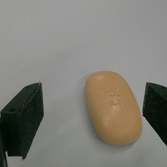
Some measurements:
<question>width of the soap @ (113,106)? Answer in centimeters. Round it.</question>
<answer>6 centimeters</answer>
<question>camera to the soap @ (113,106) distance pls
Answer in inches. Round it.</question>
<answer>6 inches</answer>
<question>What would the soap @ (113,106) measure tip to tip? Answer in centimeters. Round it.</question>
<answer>9 centimeters</answer>
